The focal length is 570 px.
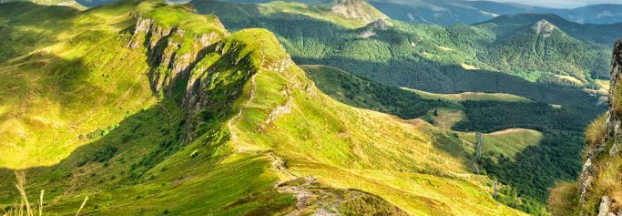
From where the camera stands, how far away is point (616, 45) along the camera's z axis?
58.0 meters

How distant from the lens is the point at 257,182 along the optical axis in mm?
79160

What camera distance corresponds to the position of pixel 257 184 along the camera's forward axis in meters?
77.9

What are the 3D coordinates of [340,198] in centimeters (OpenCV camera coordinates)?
(271, 945, 6055)

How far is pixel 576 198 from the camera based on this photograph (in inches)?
948

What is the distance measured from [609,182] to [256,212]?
142 feet

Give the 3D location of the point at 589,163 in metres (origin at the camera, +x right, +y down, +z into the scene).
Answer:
(12.26, 2.49, 27.40)

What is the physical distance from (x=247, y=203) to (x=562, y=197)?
45.8 meters

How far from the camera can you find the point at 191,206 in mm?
78000

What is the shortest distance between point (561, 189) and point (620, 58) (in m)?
35.6

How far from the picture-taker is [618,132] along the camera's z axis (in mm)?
29868

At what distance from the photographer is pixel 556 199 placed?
2460 centimetres

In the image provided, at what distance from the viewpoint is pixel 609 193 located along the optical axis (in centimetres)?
1811

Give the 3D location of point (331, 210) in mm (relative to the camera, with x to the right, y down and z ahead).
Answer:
(1596, 9750, 54630)

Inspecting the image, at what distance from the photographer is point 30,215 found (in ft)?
33.2
